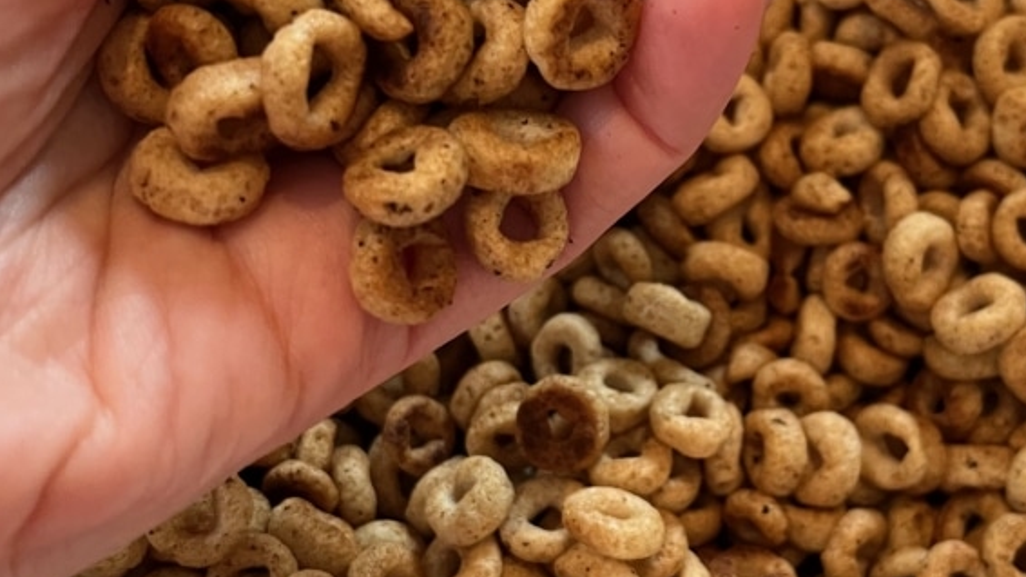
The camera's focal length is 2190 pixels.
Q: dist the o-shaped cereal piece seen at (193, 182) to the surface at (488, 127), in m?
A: 0.027
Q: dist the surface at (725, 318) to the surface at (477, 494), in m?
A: 0.040
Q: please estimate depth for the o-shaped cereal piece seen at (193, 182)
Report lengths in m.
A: 0.197
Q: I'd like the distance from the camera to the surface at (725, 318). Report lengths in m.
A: 0.251
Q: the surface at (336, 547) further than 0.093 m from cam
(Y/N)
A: Y
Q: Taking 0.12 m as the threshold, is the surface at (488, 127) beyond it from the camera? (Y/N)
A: Y
